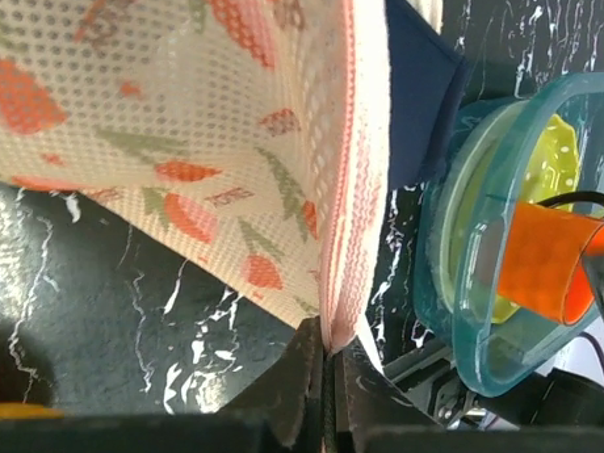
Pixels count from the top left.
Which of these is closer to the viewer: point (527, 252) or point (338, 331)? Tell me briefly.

That would be point (338, 331).

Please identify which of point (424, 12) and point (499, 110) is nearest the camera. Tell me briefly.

Looks like point (424, 12).

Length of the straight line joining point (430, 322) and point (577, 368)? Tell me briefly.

About 514mm apart.

